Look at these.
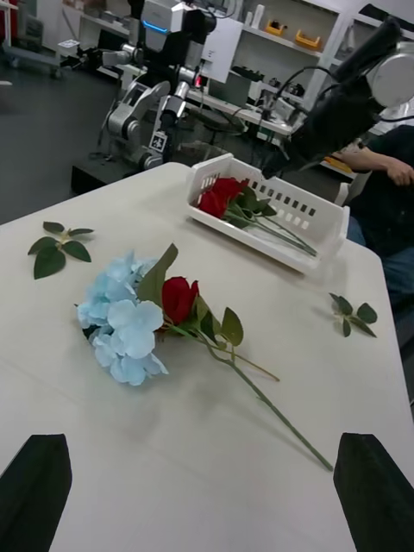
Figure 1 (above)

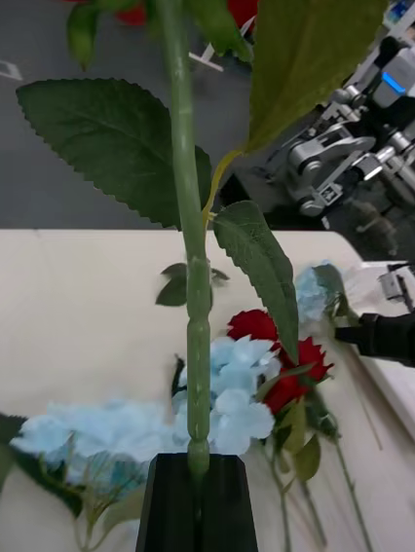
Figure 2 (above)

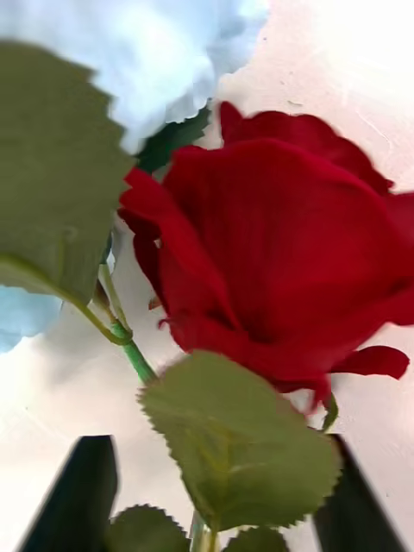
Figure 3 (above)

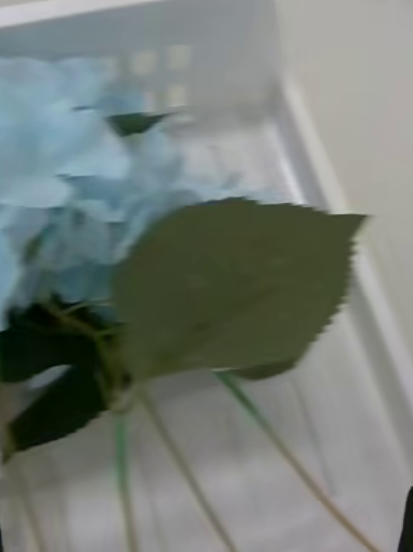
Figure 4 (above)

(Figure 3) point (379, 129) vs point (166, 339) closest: point (379, 129)
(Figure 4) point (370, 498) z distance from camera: 36 cm
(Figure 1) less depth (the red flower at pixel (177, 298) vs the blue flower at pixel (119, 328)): the blue flower
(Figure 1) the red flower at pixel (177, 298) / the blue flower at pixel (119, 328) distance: 11 cm
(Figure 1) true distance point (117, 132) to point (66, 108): 249 cm
